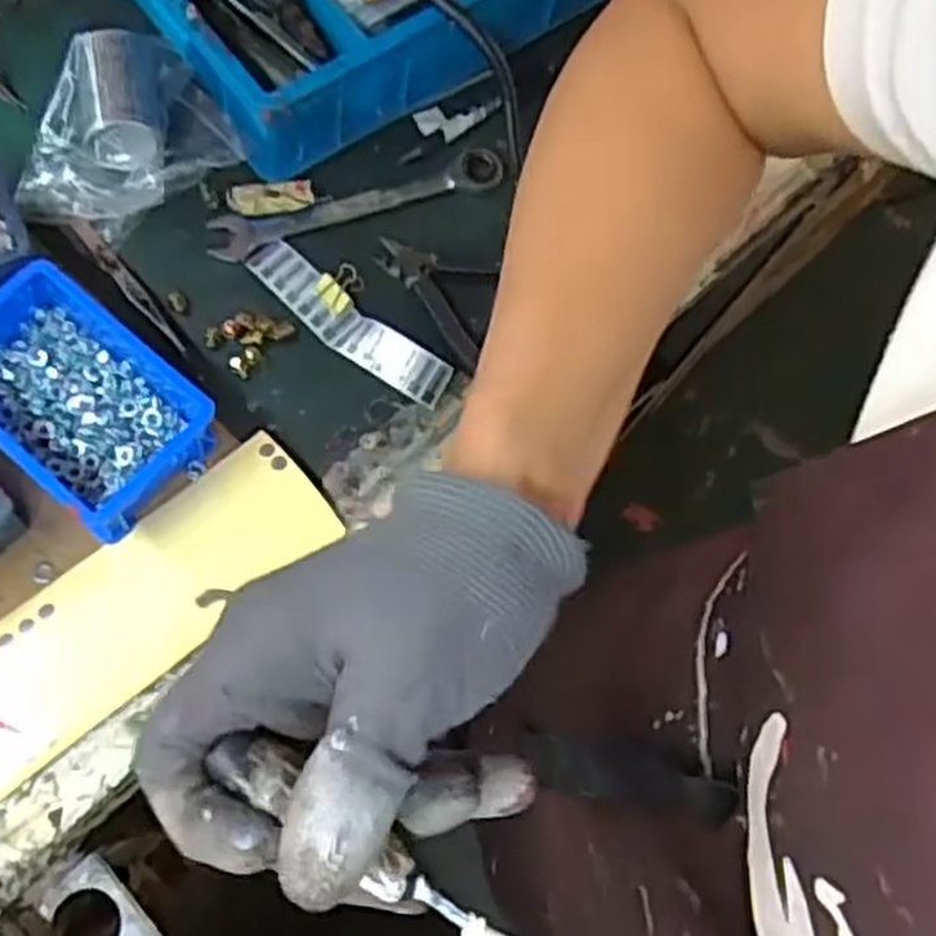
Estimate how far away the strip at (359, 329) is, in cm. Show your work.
Edges: (253, 254), (441, 395)
Physical size parallel to the image plane ≈ 14.9 cm
Size in the image = √((441 − 253)² + (395 − 254)²) = 235 px
Focal length ≈ 960 px
Distance from the camera = focal length × physical size / size in the image = 960 × 14.9 / 235 = 60.9 cm
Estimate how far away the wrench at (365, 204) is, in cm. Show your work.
Edges: (210, 247), (504, 166)
Physical size parallel to the image plane ≈ 20.7 cm
Size in the image = √((504 − 210)² + (247 − 166)²) = 305 px
Distance from the camera = focal length × physical size / size in the image = 960 × 20.7 / 305 = 65.2 cm
